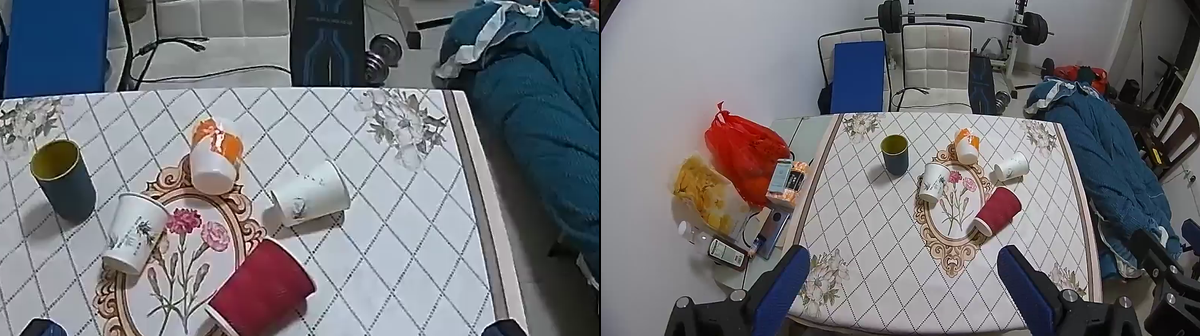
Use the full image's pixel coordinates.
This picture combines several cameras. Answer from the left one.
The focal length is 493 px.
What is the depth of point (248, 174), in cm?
71.6
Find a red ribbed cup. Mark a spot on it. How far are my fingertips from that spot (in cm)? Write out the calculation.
Where the fingertips would meet: pixel (276, 318), depth ~ 12.9 cm
Red ribbed cup: pixel (258, 292), depth ~ 53.0 cm
Ahead = object depth - fingertip depth = 53.0 - 12.9 = 40.1 cm
Right of the fingertips ~ -1.7 cm
Down from the fingertips ~ 8.3 cm
Distance = sqrt(ahead**2 + right**2 + down**2) = sqrt(40.1**2 + (-1.7)**2 + 8.3**2) = 41.0 cm
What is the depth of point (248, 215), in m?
0.673
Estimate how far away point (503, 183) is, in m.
1.622
